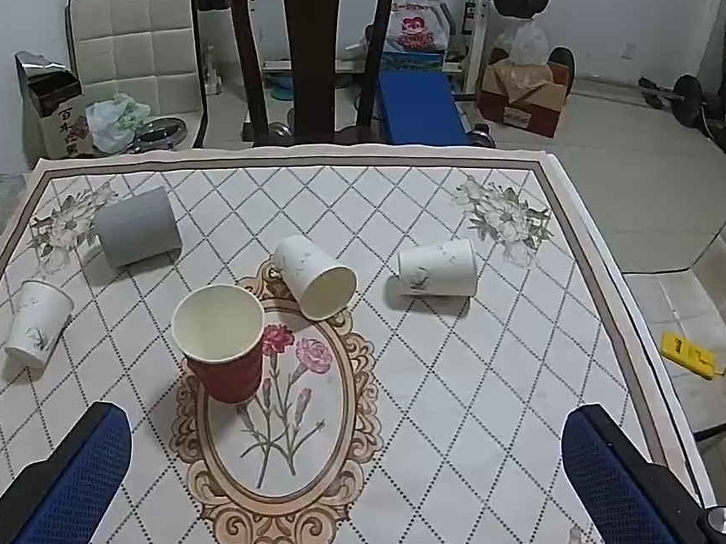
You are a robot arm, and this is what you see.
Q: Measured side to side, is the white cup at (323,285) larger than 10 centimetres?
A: No
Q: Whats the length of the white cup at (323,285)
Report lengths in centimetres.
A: Roughly 10.3 centimetres
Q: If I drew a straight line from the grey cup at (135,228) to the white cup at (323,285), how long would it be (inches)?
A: Roughly 9.6 inches
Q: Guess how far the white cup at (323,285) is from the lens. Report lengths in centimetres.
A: Roughly 56.7 centimetres
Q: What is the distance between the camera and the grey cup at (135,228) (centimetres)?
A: Roughly 60.1 centimetres
